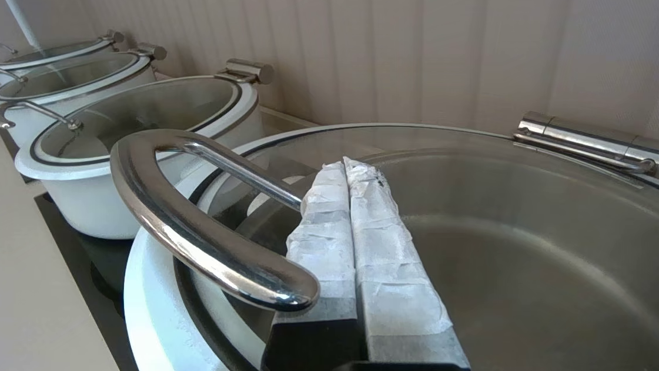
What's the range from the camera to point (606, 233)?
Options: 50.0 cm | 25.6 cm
25.6 cm

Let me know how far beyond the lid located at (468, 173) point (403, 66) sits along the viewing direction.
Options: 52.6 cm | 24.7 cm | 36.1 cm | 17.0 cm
17.0 cm

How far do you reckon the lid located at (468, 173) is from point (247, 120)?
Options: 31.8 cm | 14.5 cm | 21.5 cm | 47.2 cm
31.8 cm

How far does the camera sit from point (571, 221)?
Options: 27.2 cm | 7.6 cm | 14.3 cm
27.2 cm

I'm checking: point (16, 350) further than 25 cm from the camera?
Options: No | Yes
Yes

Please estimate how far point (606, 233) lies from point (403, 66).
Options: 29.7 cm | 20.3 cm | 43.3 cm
29.7 cm

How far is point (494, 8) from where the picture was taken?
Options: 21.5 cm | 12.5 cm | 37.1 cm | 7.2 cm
37.1 cm

